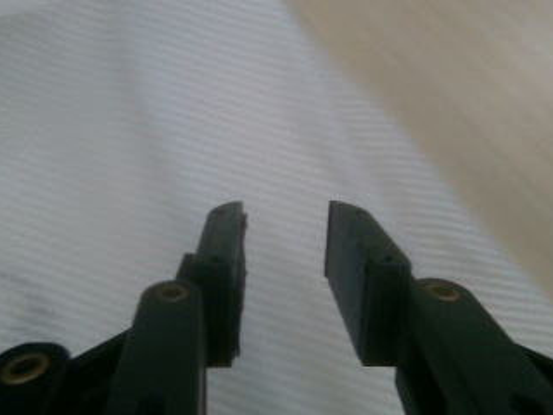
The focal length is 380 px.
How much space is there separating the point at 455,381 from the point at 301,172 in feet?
0.362

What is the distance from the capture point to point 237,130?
162 mm

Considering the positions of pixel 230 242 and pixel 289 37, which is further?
pixel 289 37

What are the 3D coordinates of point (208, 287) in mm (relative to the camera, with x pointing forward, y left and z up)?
(76, 14, -17)

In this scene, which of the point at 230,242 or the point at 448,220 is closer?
the point at 230,242

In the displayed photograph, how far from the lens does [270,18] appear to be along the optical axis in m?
0.176

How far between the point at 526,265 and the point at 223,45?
0.510ft

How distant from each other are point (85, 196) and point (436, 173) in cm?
14.5

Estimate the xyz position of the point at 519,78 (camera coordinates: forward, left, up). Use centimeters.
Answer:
(16.8, -10.4, 5.5)

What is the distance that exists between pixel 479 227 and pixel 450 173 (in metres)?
0.024

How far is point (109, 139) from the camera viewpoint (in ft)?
0.525

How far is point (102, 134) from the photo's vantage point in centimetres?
16.1

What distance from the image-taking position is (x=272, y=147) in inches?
6.27

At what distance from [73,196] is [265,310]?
3.68 inches

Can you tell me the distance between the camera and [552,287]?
0.147m

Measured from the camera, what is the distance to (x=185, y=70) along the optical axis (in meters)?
0.169

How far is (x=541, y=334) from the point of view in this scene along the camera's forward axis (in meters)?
0.143

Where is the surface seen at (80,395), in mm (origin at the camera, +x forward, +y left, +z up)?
(58, 32, -30)

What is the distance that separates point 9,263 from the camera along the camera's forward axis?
0.475 ft

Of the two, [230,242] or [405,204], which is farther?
[405,204]

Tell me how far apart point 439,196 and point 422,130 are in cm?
2.9
